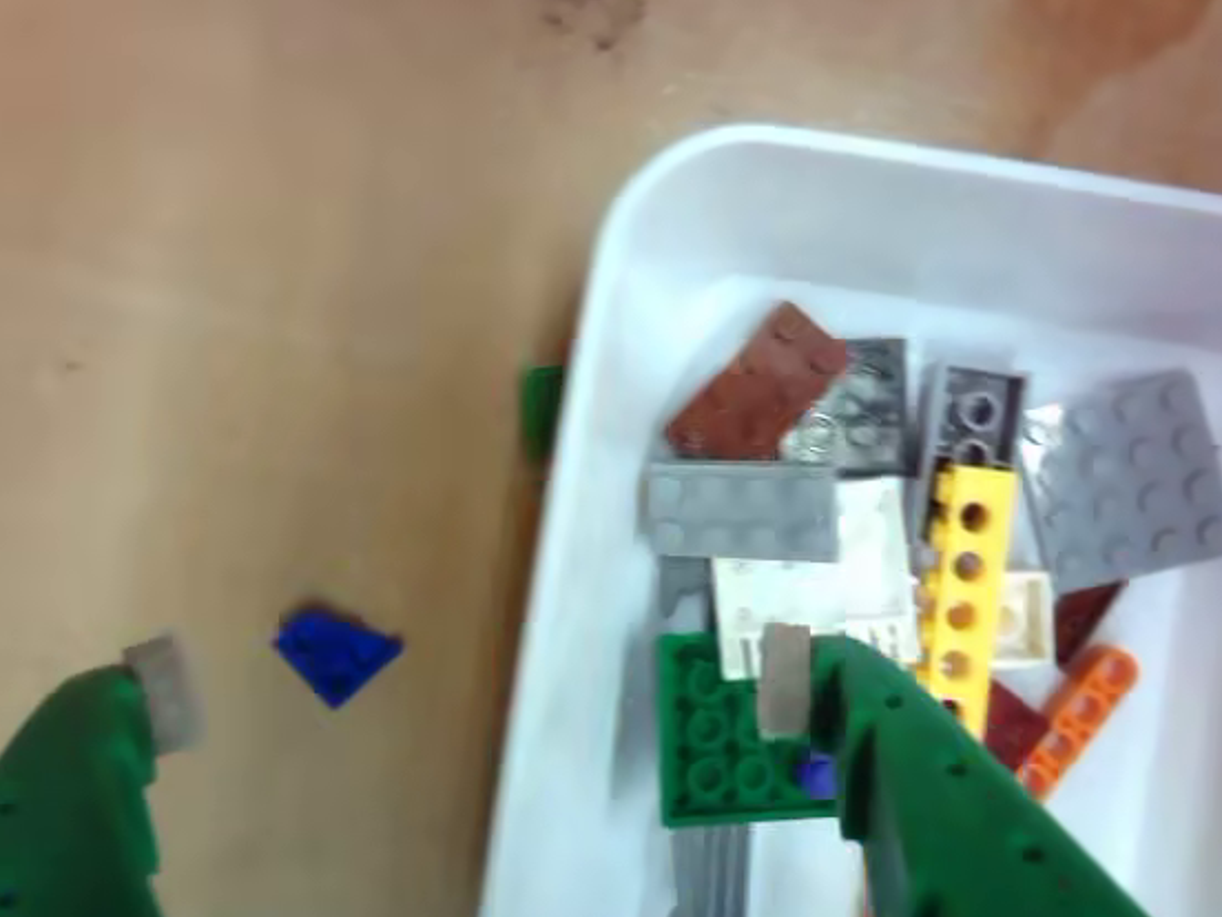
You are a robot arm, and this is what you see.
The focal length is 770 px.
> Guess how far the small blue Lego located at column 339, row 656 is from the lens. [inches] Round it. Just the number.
7
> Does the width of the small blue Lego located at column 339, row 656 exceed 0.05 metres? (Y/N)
N.
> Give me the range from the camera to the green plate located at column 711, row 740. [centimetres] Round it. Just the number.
17
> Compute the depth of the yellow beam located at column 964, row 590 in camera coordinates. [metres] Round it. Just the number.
0.17
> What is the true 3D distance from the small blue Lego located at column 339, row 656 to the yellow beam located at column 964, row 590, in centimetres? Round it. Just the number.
15
